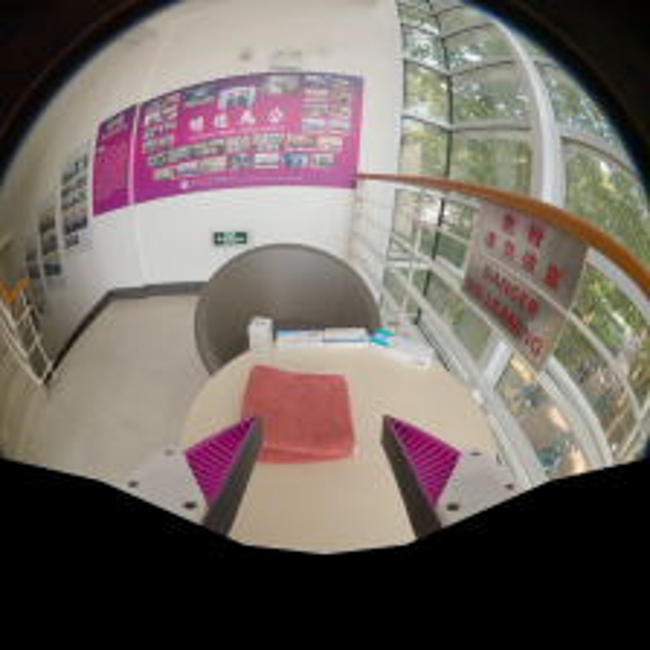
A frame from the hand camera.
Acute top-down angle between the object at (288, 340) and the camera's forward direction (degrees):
81
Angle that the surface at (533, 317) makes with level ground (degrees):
89
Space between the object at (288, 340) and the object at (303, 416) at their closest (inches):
4.6
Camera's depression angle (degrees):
32
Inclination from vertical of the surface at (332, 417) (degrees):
87
